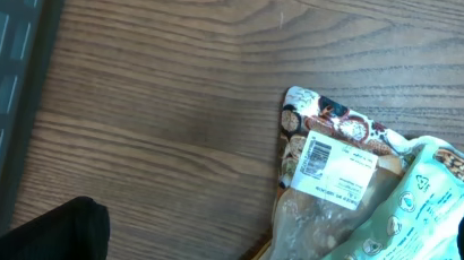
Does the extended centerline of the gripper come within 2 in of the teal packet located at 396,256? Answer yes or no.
no
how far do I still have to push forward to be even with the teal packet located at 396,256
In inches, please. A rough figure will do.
About 3 in.
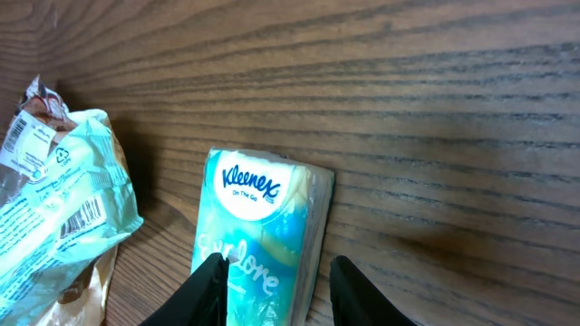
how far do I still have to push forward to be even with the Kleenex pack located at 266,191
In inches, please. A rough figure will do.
About 1 in.
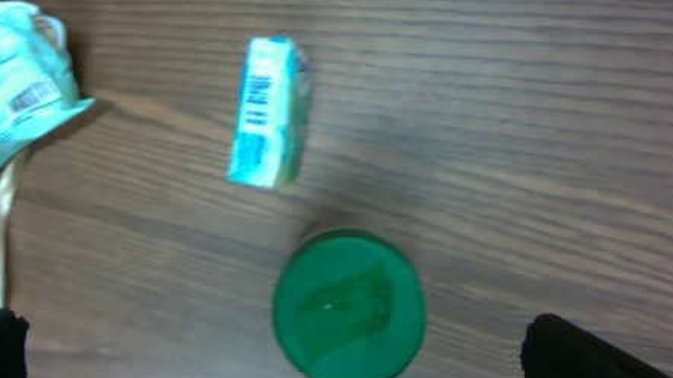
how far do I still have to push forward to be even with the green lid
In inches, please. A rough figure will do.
About 4 in.
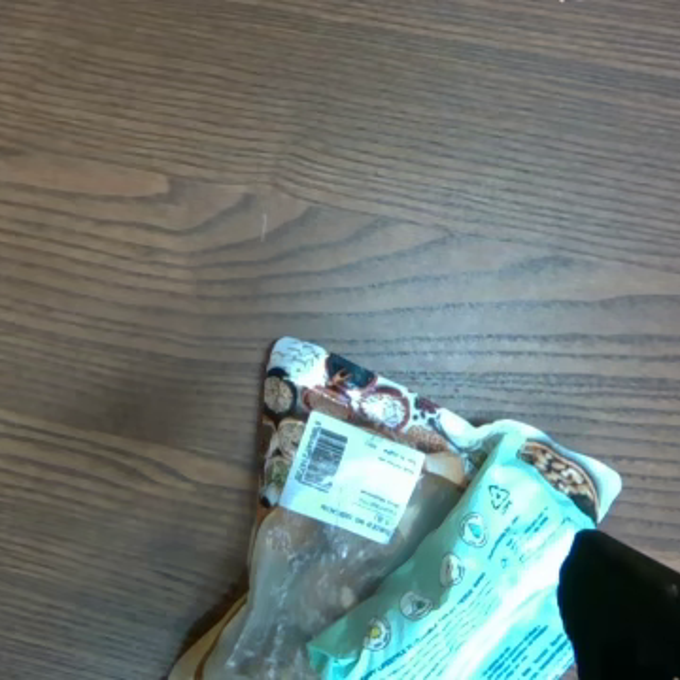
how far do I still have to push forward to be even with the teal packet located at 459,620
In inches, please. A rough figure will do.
About 3 in.
